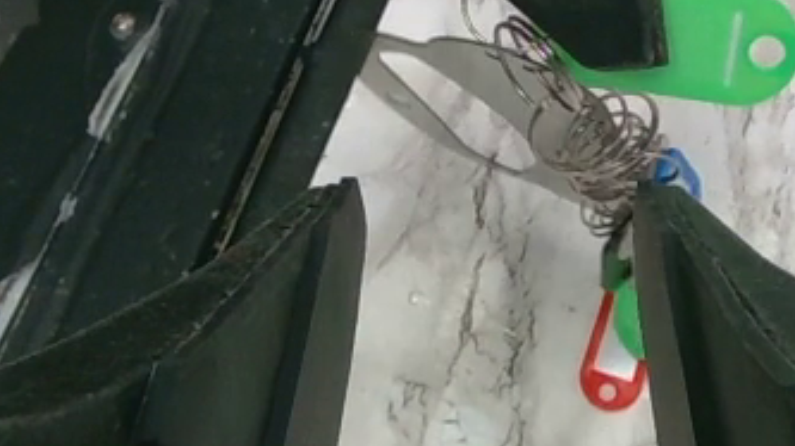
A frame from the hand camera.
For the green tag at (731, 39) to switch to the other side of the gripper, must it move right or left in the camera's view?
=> left
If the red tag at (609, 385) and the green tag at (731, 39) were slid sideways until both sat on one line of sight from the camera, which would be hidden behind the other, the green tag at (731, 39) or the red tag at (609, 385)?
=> the red tag
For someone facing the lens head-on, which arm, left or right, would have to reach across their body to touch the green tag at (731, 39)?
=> right
